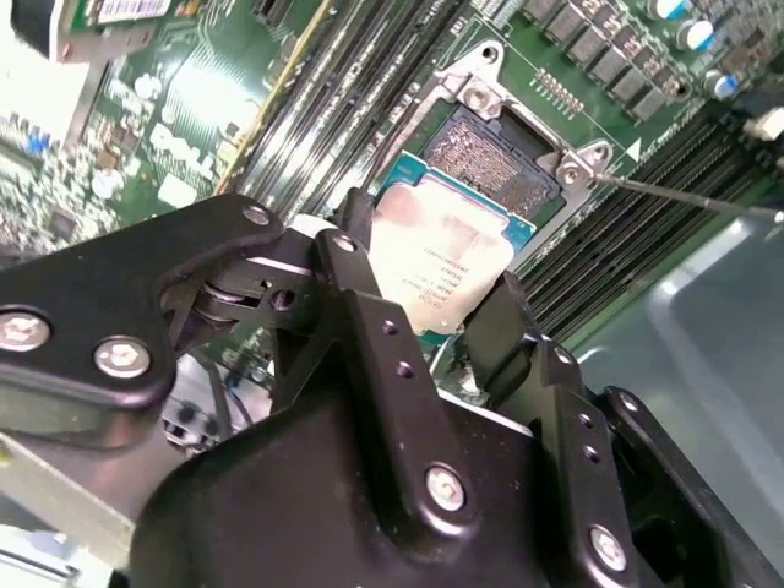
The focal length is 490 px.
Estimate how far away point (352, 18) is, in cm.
16.1
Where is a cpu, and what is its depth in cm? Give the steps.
Pixel: (446, 257)
Edges: (372, 216), (490, 287)
Size in the image = √((490 - 372)² + (287 - 216)²) = 138 px
Actual size ≈ 4.2 cm
Depth = focal length × actual size / size in the image = 490 × 4.2 / 138 = 14.9 cm
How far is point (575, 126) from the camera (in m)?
0.177
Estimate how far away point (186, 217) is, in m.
0.092
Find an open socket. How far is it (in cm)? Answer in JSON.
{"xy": [490, 154], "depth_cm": 18.1}
